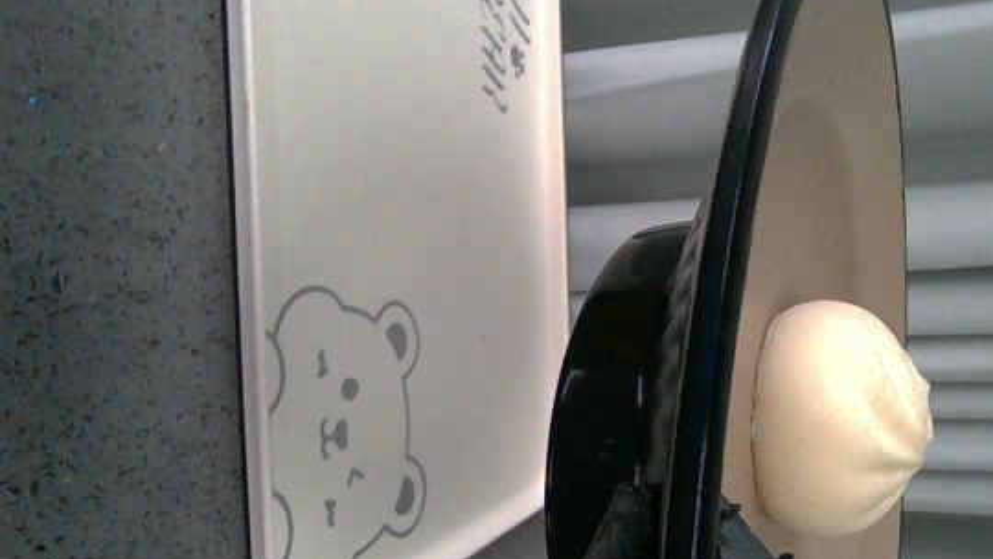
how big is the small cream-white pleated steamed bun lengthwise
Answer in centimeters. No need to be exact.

about 5 cm

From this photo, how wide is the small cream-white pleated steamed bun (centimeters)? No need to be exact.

about 4 cm

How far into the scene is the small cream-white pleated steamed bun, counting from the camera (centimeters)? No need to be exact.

about 16 cm

